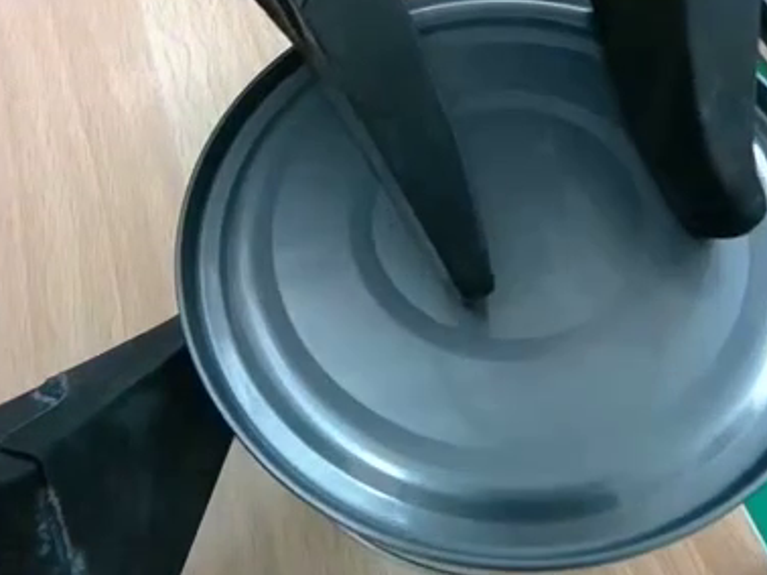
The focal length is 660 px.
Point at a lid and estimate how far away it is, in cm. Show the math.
Pixel: (526, 433)
Edges: (377, 541), (610, 93)
Apparent size = √((610 − 377)² + (541 − 93)²) = 505 px
True size ≈ 6.3 cm
Distance from the camera = focal length × true size / apparent size = 660 × 6.3 / 505 = 8.2 cm
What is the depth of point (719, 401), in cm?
7.8
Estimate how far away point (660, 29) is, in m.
0.084
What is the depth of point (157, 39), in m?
0.181
